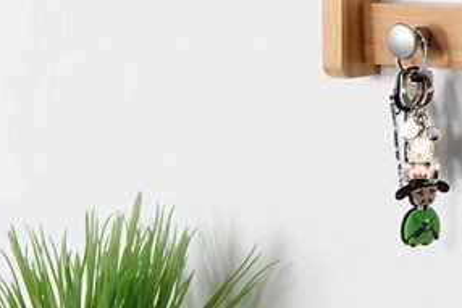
How much distance separates the camera from the keychain charm at pixel <415, 137>? Answer in a sentence.
Answer: The depth of the keychain charm at pixel <415, 137> is 1.89 m.
At what distance from the camera does the spot at pixel <449, 15> appear? Answer in a sentence.
Answer: The spot at pixel <449, 15> appears at a camera distance of 1.91 m.
What's the z-distance of the spot at pixel <251, 213> from the camera? Answer in a sentence.
Answer: The estimated depth of the spot at pixel <251, 213> from the camera is 2.01 m.
Guess how far the spot at pixel <196, 163> is from the lens. Answer in a sentence.
Answer: The spot at pixel <196, 163> is at a depth of 2.04 m.
